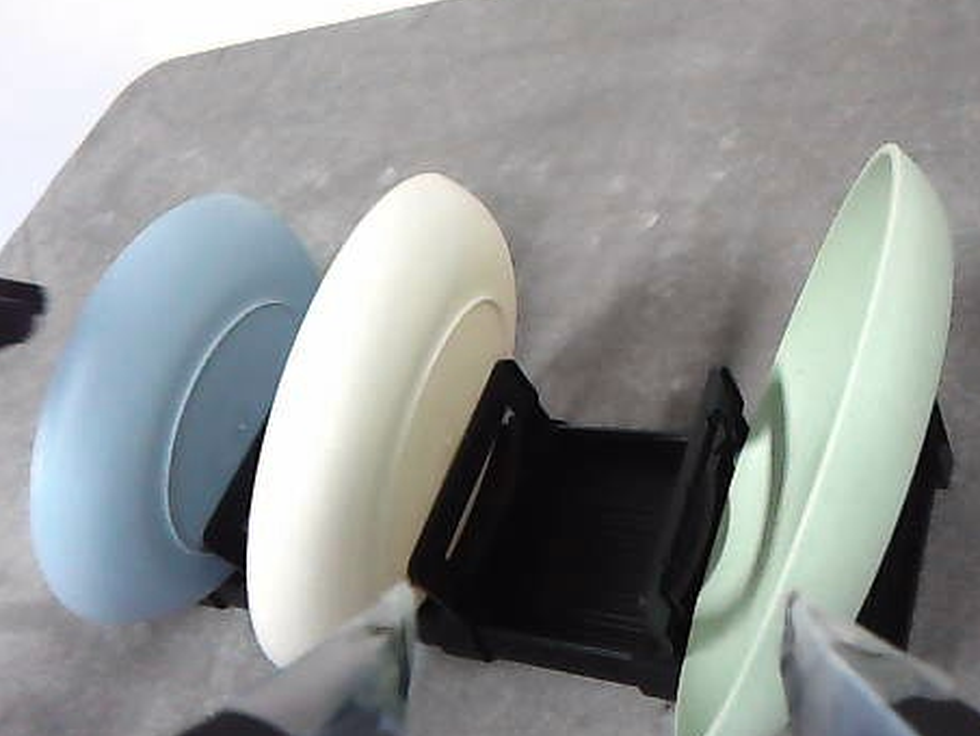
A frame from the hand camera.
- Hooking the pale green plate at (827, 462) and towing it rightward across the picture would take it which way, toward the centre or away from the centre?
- Away from the centre.
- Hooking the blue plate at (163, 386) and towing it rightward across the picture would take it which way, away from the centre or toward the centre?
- Toward the centre.
